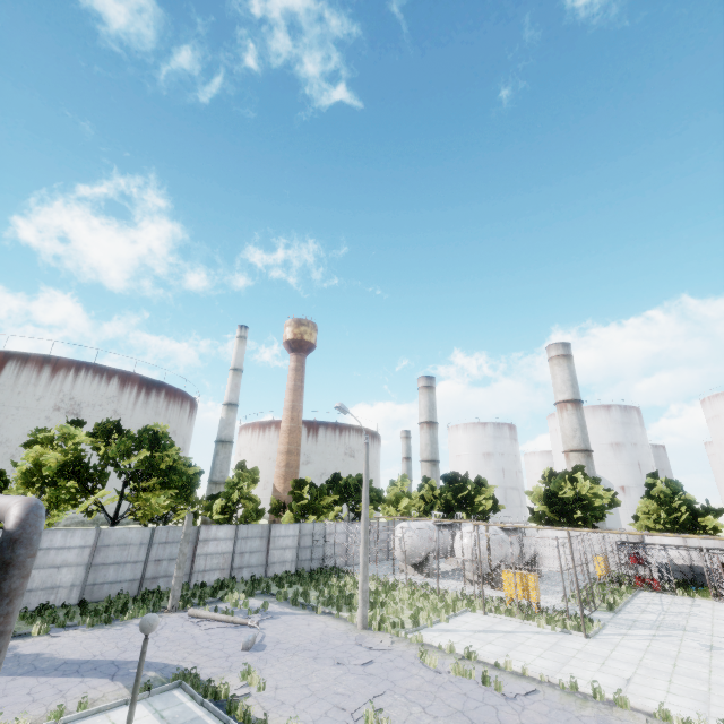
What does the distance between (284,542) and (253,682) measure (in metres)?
18.4

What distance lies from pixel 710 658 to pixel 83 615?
26.8m

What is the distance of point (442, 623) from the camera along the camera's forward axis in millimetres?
17891

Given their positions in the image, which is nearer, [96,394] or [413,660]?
[413,660]

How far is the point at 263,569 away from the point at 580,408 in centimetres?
7650

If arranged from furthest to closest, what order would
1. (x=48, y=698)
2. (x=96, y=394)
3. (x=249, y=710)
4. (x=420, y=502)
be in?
(x=96, y=394) → (x=420, y=502) → (x=48, y=698) → (x=249, y=710)

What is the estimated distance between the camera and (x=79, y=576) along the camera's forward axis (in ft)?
64.2

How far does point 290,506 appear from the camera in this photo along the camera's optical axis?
117 ft

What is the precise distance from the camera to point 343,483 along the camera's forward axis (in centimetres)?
4119

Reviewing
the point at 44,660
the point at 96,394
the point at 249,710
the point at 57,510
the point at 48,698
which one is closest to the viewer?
the point at 249,710

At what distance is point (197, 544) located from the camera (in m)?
24.1

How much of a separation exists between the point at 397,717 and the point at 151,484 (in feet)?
69.2

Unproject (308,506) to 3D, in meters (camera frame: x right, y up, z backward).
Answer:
(-4.97, -13.35, -33.50)

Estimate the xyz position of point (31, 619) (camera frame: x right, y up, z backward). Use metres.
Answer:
(-14.78, -11.50, -16.17)

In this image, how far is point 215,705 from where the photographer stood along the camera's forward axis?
404 inches

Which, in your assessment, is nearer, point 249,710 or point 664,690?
point 249,710

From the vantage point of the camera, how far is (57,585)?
18.8 metres

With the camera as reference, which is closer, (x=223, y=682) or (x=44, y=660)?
(x=223, y=682)

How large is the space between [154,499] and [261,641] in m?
13.8

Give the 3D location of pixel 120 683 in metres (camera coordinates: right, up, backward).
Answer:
(-7.54, -10.05, -11.30)

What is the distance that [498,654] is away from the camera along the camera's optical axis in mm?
14375

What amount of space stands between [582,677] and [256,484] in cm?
2582

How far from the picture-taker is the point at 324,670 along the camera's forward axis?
41.3 ft
